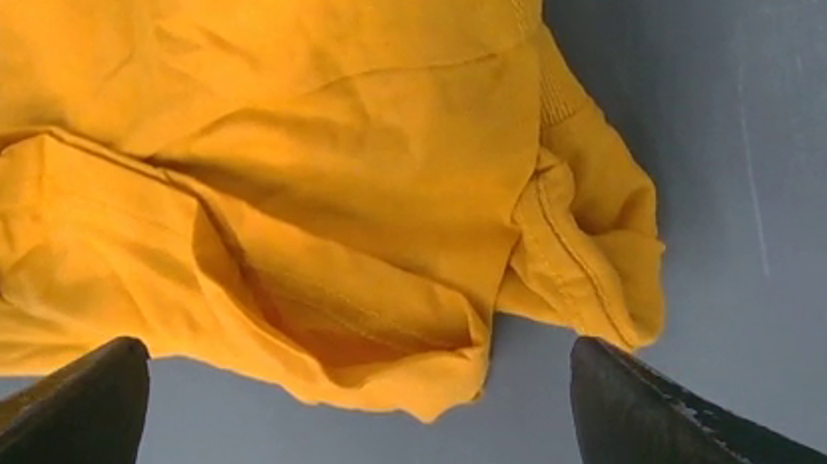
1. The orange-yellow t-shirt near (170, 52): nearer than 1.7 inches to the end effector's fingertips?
no
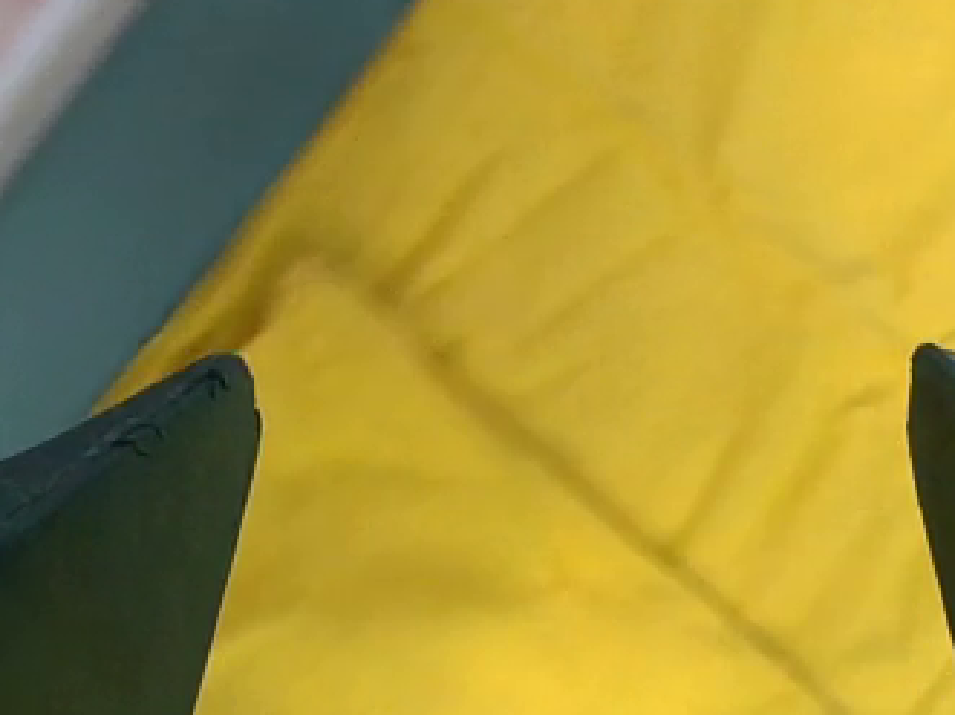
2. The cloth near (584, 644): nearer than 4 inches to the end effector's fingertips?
no
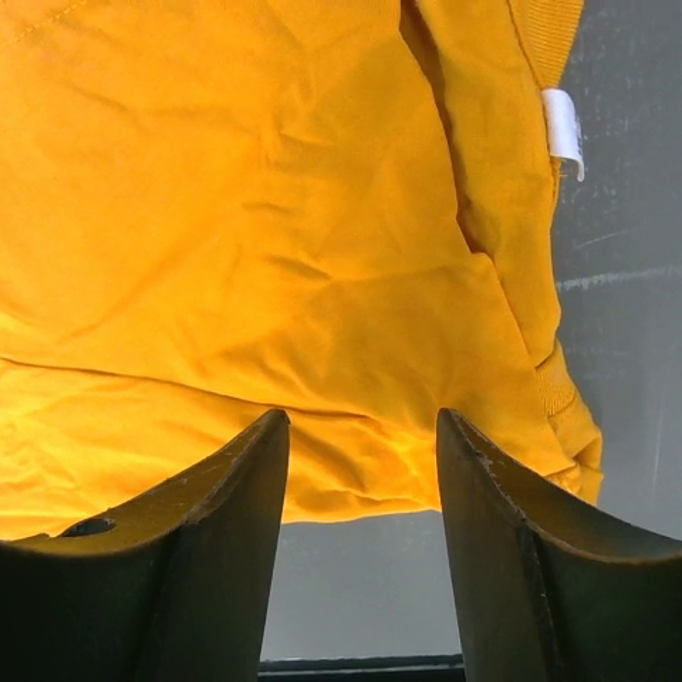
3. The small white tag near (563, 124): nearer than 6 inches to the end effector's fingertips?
yes
